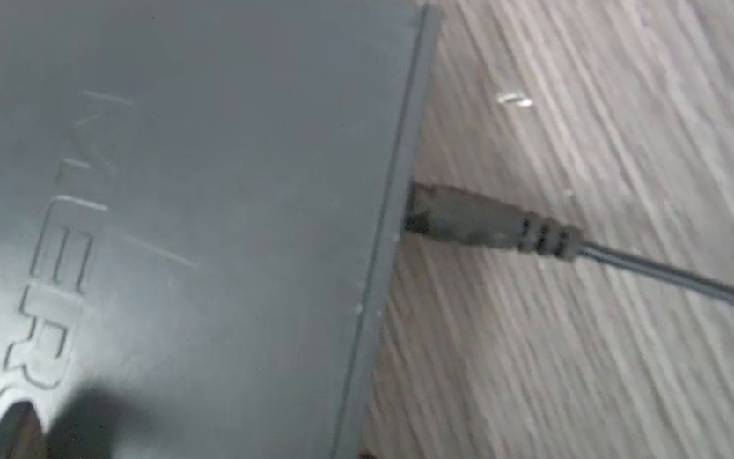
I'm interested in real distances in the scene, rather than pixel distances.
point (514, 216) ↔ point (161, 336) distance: 6.1 centimeters.
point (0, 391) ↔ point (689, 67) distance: 13.3 centimeters.
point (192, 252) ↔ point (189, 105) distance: 2.4 centimeters.
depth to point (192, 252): 9.4 centimeters.
